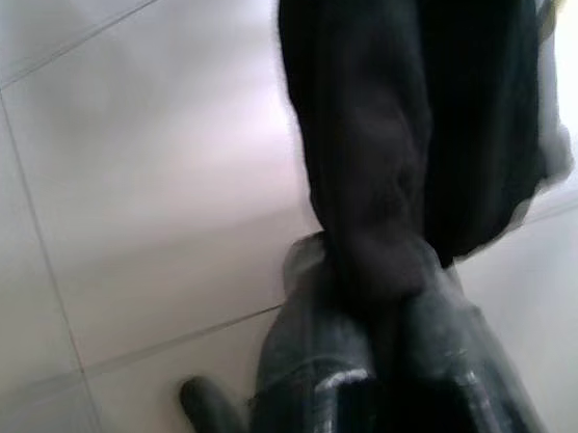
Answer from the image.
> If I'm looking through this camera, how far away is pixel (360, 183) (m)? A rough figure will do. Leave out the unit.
0.07
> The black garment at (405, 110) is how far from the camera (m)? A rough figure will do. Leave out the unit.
0.07
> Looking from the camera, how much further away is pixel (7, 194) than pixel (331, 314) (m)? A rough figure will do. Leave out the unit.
0.66
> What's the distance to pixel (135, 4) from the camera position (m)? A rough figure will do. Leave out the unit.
0.68
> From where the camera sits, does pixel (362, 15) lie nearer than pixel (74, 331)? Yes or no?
yes
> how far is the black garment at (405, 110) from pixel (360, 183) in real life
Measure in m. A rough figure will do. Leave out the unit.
0.02
